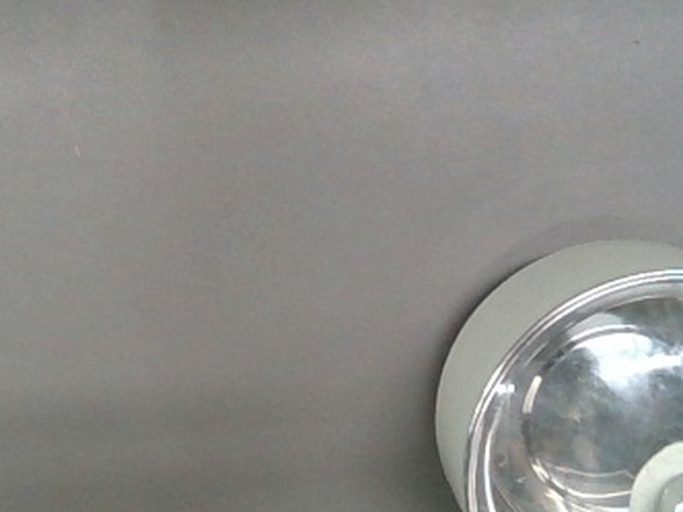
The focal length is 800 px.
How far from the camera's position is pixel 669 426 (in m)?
0.560

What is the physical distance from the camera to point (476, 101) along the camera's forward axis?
574 mm

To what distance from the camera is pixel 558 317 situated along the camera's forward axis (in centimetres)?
46.0

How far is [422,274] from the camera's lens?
1.932 feet

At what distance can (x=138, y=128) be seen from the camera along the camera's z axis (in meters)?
0.571

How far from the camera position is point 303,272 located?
1.925 feet

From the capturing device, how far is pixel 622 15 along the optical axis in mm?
569

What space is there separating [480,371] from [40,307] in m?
0.326

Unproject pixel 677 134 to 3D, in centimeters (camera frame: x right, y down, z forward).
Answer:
(23.6, -8.6, 58.0)

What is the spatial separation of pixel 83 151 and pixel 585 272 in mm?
357

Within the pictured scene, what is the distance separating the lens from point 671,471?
17.09 inches

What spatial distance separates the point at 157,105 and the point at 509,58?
0.252 m

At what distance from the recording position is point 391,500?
24.03 inches

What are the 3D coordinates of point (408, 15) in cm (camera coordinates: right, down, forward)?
(4.6, -16.9, 56.5)

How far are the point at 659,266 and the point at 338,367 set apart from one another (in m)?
0.234

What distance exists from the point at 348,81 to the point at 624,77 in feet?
0.633

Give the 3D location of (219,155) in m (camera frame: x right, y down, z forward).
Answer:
(-0.089, -0.073, 0.575)

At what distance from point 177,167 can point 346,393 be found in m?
0.209
